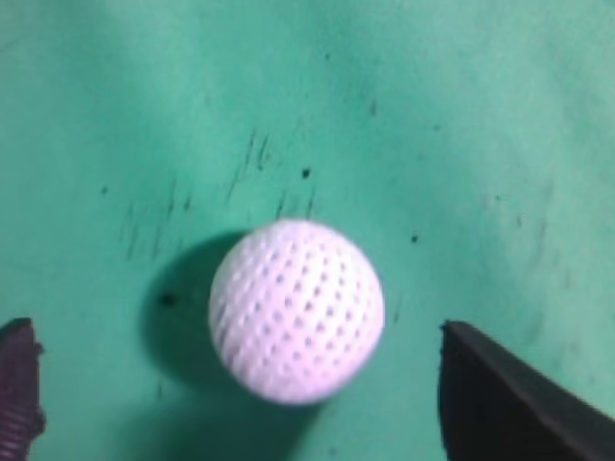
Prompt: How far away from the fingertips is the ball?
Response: 1.9 centimeters

